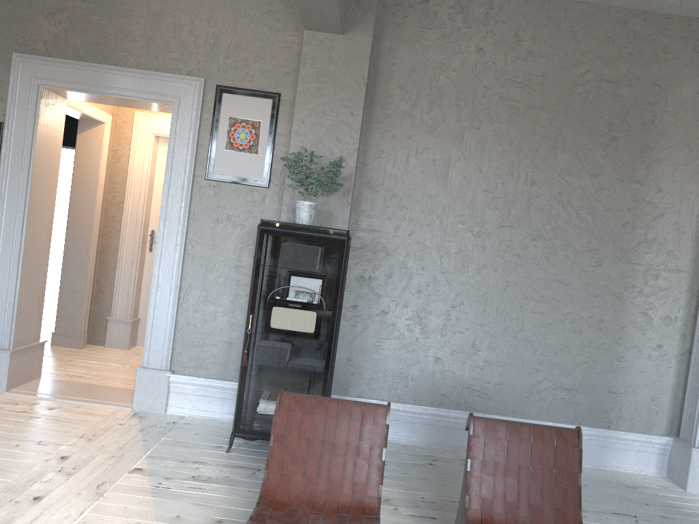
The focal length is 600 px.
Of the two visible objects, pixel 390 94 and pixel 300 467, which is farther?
pixel 390 94

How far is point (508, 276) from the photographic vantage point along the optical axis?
4360mm

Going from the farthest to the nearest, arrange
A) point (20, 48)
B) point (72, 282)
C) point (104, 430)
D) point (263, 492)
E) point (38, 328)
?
point (72, 282)
point (38, 328)
point (20, 48)
point (104, 430)
point (263, 492)

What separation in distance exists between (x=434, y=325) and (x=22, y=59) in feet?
11.4

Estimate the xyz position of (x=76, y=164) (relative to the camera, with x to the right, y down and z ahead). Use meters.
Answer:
(-2.89, -0.95, 5.83)

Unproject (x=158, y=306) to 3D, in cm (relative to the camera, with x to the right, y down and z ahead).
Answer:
(-155, 32, 432)

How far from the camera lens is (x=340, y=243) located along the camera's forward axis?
12.2 feet

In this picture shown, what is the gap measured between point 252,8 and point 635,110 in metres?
2.82

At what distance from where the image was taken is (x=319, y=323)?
3.74m

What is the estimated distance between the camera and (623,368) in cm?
439

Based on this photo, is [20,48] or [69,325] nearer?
[20,48]

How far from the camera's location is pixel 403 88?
4.31 meters

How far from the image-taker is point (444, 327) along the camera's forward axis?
4.37 m

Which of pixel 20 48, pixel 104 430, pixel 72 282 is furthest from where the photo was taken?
pixel 72 282

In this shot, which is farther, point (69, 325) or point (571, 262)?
point (69, 325)

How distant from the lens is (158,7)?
14.0 ft

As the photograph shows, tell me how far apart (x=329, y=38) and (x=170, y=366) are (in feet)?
8.40

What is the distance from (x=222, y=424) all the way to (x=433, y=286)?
70.3 inches

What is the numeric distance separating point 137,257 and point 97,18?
2.55 meters

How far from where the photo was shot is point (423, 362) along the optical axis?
4.38 metres

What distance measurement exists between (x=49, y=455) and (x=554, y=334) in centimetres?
332

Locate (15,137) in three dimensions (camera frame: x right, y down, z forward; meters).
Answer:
(-2.54, -0.88, 4.27)

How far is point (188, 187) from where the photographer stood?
14.1ft
